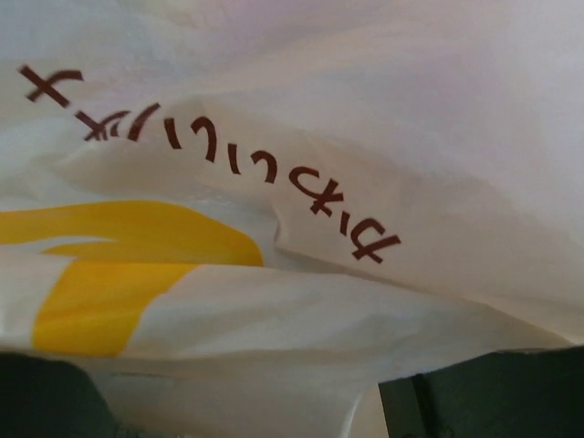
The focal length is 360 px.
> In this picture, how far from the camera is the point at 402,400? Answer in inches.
3.8 inches.
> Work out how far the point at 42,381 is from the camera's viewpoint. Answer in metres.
0.050 metres, roughly.
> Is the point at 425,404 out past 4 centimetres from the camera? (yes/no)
yes
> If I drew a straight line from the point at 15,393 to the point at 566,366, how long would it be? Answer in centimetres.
Around 7.2 centimetres, point to point.
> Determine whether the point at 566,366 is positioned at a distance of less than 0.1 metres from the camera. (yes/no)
yes
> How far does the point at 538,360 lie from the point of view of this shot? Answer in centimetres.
The depth is 4.6 centimetres.
